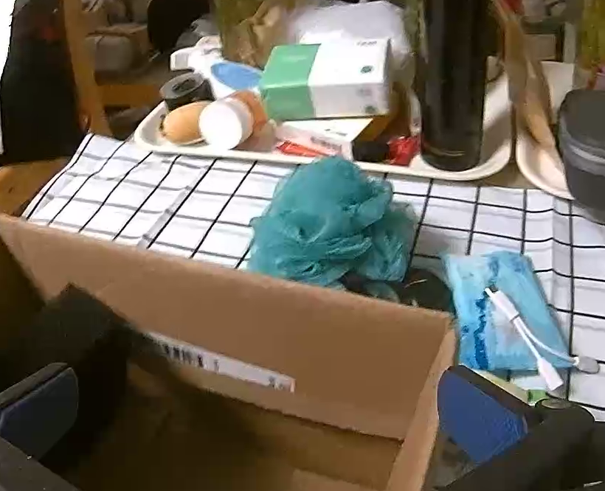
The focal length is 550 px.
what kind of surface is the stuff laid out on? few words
Table with a white, black-lined checked cloth

Say how far the spot at pixel (x=558, y=73) is from the point @ (x=503, y=313). (Unit: mm)
Close to 460 mm.

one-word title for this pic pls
Clutter

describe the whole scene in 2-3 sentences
An open cardboard box sits in the foreground between two blue-padded gripper fingers. Behind it, a teal mesh bath pouf and a light blue packet with a white cable on top rest on a checked cloth. Further back, trays hold a green and white box, a tall dark cylinder and assorted small items.

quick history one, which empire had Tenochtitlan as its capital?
Tenochtitlan was the capital of the Aztec Empire.

